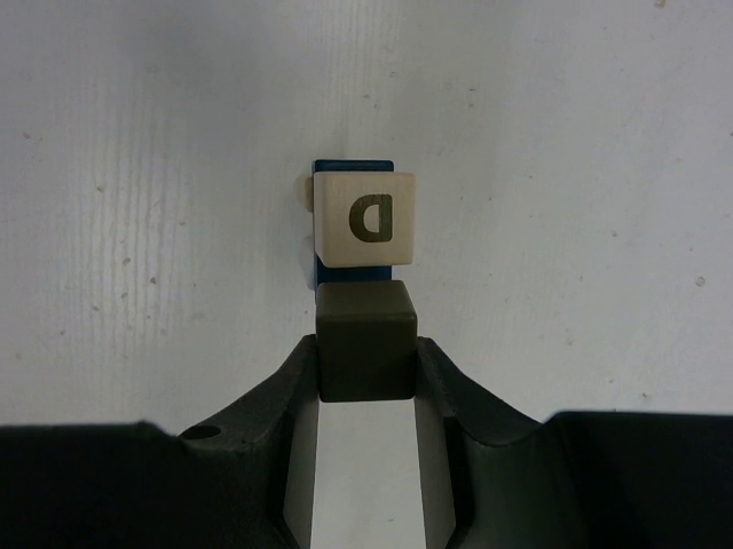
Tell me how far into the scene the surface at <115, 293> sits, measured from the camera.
approx. 226 mm

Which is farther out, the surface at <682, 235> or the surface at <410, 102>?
the surface at <682, 235>

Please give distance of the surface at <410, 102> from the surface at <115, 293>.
approx. 181 mm

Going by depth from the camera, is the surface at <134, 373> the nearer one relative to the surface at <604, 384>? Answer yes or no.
yes

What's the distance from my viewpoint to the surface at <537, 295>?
approx. 280 mm

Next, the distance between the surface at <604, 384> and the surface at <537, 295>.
approx. 88 mm

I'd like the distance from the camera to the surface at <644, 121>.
approx. 272 mm

